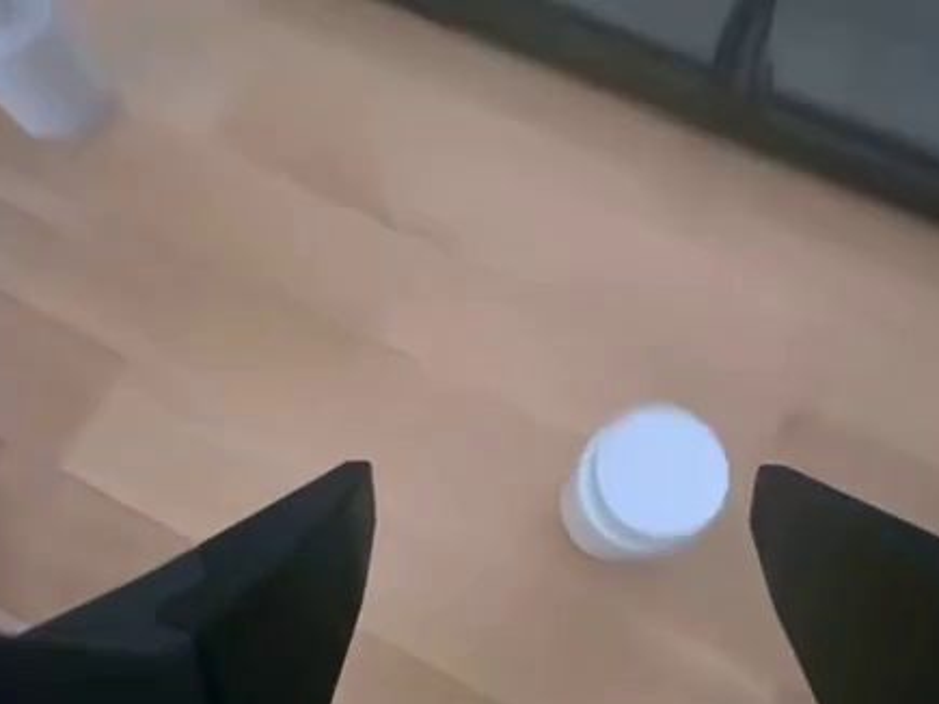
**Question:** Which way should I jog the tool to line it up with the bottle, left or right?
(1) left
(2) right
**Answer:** (2)

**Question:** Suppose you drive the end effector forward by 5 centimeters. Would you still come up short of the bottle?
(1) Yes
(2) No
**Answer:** (1)

